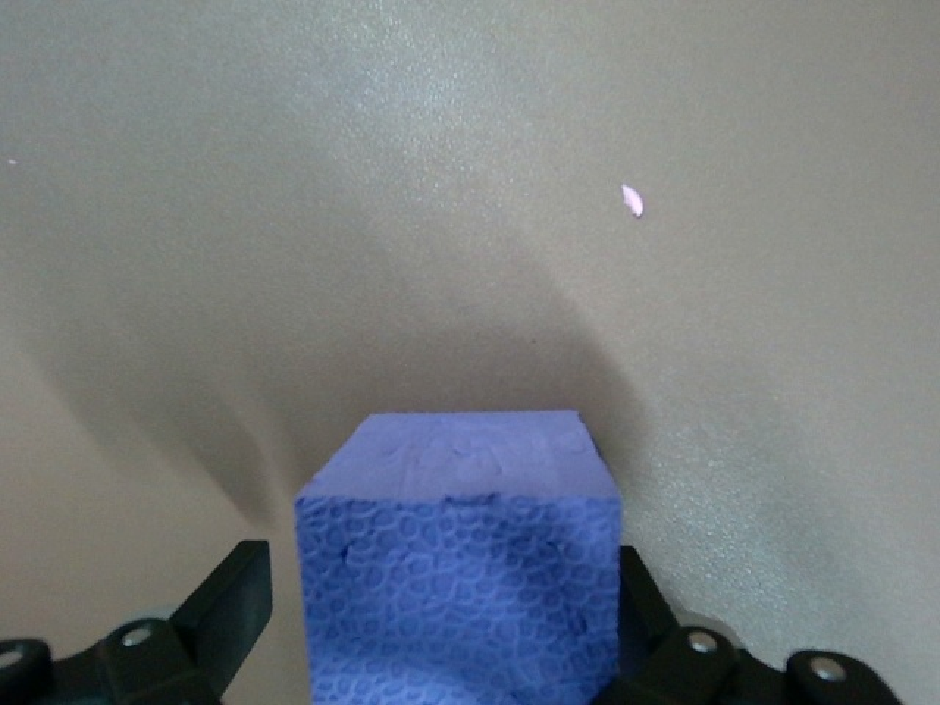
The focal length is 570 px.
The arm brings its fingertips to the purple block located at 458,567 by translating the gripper 0.8 centimetres to the right, 3.0 centimetres up and 5.9 centimetres back.
